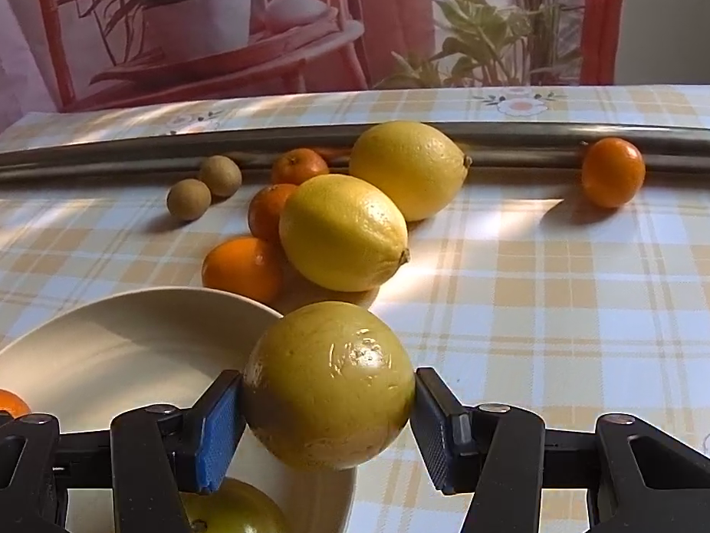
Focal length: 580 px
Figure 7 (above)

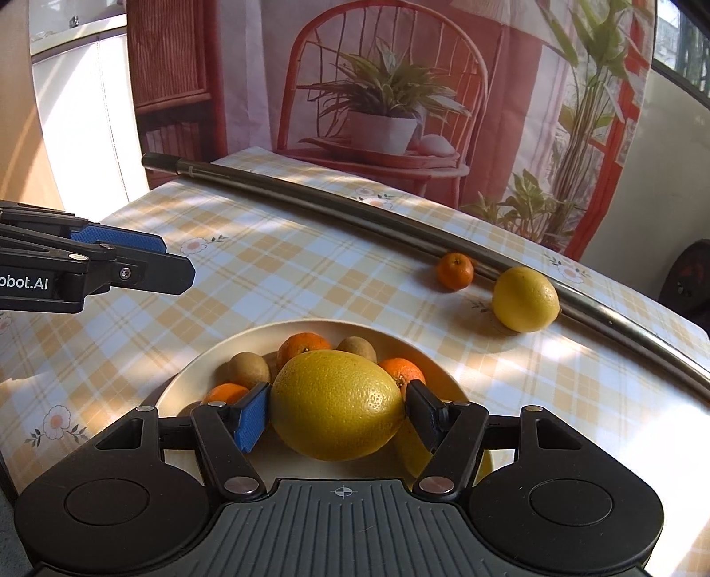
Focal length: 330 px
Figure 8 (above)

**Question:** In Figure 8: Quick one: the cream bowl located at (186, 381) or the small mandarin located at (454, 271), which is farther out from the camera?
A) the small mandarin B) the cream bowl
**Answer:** A

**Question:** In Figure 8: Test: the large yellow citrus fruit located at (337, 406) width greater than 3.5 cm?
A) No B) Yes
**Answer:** B

